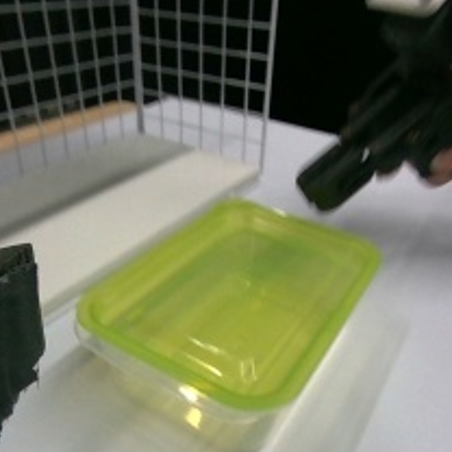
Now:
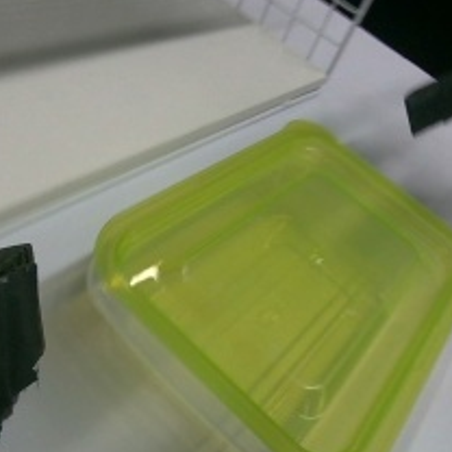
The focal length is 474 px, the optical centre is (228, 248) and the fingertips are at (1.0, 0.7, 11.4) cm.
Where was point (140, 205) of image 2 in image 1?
[107, 279]
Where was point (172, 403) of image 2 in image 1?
[168, 418]
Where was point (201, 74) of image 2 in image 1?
[158, 194]
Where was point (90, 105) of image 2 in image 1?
[76, 237]
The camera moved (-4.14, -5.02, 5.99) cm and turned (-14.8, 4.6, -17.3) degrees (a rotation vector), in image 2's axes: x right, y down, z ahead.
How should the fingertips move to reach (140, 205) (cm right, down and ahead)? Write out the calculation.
Match in image 1: (107, 279)
Lens distortion: small
Corrected for the turn = (107, 279) rotated by (14.8, -4.6, 17.3) degrees = (77, 111)
Shift in y = 111 - 205 = -94 px
Pixels from centre = 111 - 248 = -137 px
Depth = (focal length · move down - pixels from centre · move ahead) / shift = (474 · (-5.02) - (-137) · 5.99) / (-94) = (-2379.48 - (-820.63)) / (-94) = -1558.85 / (-94) = 16.6 cm
Right of the camera = (x - centre x) · depth / focal length = (140 - 228) · 16.6 / 474 = -3.1 cm
Down from the camera = (y - centre y) · depth / focal length = (205 - 248) · 16.6 / 474 = -1.5 cm
Offset = (right, down, depth) - fingertips = (-3.1, -1.5, 16.6) - (1.0, 0.7, 11.4) = (-4.1, -2.2, 5.2) cm
Would closing now pinch that exact spot? no
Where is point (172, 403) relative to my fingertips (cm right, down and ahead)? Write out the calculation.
Match in image 1: (168, 418)
Lens distortion: small
Corrected for the turn = (168, 418) rotated by (14.8, -4.6, 17.3) degrees = (105, 262)
Shift in y = 262 - 403 = -141 px
Pixels from centre = 262 - 248 = 14 px
Depth = (focal length · move down - pixels from centre · move ahead) / shift = (474 · (-5.02) - 14 · 5.99) / (-141) = (-2379.48 - 83.86) / (-141) = -2463.34 / (-141) = 17.5 cm
Right of the camera = (x - centre x) · depth / focal length = (172 - 228) · 17.5 / 474 = -2.1 cm
Down from the camera = (y - centre y) · depth / focal length = (403 - 248) · 17.5 / 474 = 5.7 cm
Offset = (right, down, depth) - fingertips = (-2.1, 5.7, 17.5) - (1.0, 0.7, 11.4) = (-3.1, 5.0, 6.1) cm
Would closing now pinch that exact spot? no
